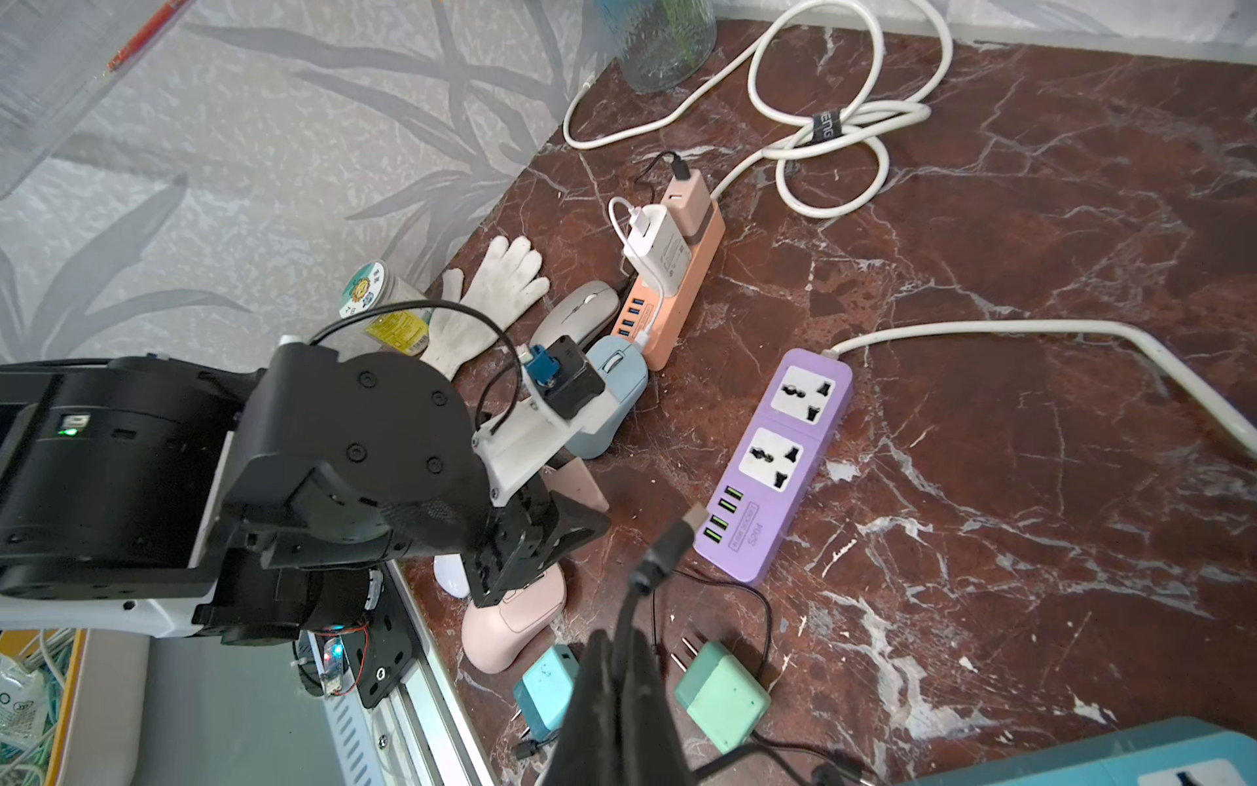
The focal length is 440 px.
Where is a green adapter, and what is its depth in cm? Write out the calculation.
Position in the image: (722, 697)
Opposite edges: (687, 713), (741, 664)
Span in the image = √((741 − 687)² + (713 − 664)²) = 73 px
Physical span ≈ 4.4 cm
Distance from the camera = focal length × physical span ÷ span in the image = 440 × 4.4 ÷ 73 = 26.5 cm
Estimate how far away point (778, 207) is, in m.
0.421
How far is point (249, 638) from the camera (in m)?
0.340
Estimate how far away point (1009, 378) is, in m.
0.293
